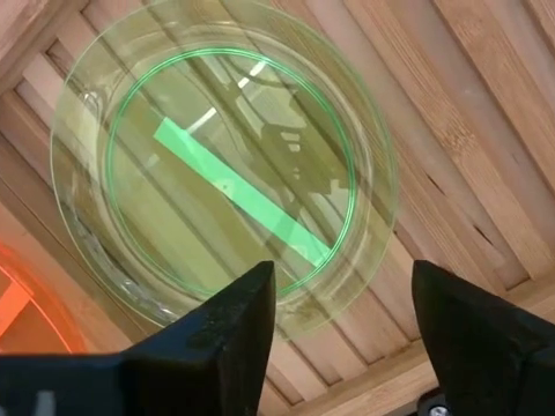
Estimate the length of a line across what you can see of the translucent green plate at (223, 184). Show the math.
Physical size ≈ 15.4 cm
Edges: (51, 147), (395, 182)
Size in the image = √((395 - 51)² + (182 - 147)²) = 346 px
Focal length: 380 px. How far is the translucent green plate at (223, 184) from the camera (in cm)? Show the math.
Distance from the camera = focal length · physical size / size in the image = 380 · 15.4 / 346 = 16.9 cm
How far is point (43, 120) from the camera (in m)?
0.169
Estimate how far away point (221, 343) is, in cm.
6.0
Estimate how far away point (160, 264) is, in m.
0.174
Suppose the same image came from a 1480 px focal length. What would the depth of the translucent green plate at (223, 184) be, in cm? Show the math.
Distance from the camera = focal length · physical size / size in the image = 1480 · 15.4 / 346 = 65.9 cm
